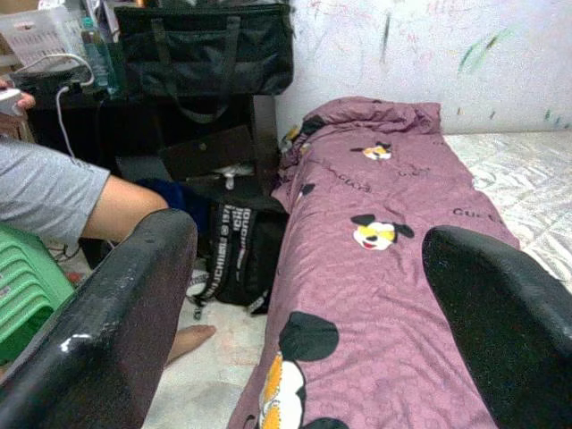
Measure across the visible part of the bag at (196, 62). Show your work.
Physical size: about 45.1 cm
Edges: (124, 66), (293, 59)
Size in pixels = sqrt((293 - 124)^2 + (66 - 59)^2) = 169 px
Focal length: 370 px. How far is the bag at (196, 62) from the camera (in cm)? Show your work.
Distance = focal length * physical size / size in pixels = 370 * 45.1 / 169 = 98.7 cm
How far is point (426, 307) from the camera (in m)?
0.556
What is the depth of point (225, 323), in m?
1.129
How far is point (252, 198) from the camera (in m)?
1.127
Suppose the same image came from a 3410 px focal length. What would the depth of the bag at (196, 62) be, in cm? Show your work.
Distance = focal length * physical size / size in pixels = 3410 * 45.1 / 169 = 910.0 cm
